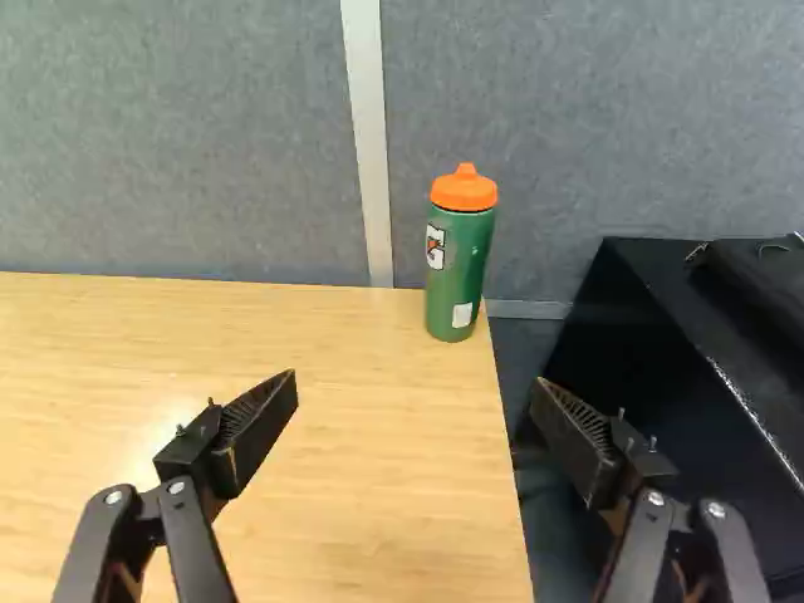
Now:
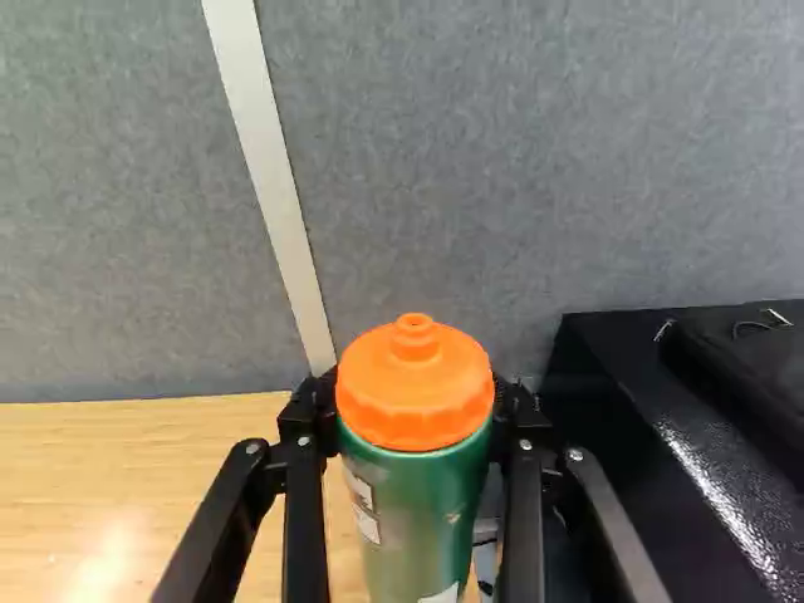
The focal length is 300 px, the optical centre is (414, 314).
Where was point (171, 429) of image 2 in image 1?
[258, 302]
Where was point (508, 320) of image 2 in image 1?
[551, 241]
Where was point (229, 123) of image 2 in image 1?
[337, 24]
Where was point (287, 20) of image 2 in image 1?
out of view
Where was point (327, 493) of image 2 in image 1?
[387, 354]
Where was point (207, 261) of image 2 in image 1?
[299, 158]
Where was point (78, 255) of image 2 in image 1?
[193, 143]
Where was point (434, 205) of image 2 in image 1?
[502, 116]
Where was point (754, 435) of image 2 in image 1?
[760, 327]
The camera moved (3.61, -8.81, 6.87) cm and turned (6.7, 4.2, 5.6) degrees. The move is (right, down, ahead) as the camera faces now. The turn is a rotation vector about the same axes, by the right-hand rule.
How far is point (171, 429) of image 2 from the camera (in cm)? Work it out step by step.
In image 1: (258, 302)
Lens distortion: small
Corrected for the turn = (258, 302) rotated by (-6.7, -4.2, -5.6) degrees = (229, 354)
Parallax in y = 354 - 429 = -75 px
Pixels from centre = 354 - 314 = 40 px
Depth = (focal length · move down - pixels from centre · move ahead) / parallax = (300 · (-8.81) - 40 · 6.87) / (-75) = (-2643 - 274.8) / (-75) = -2917.8 / (-75) = 38.9 cm
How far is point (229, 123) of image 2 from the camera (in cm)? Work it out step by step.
In image 1: (337, 24)
Lens distortion: small
Corrected for the turn = (337, 24) rotated by (-6.7, -4.2, -5.6) degrees = (297, 88)
Parallax in x = 297 - 229 = 68 px
Pixels from centre = 297 - 414 = -117 px
Depth = (focal length · move right - pixels from centre · move ahead) / parallax = (300 · 3.61 - (-117) · 6.87) / 68 = (1083 - (-803.79)) / 68 = 1886.79 / 68 = 27.7 cm
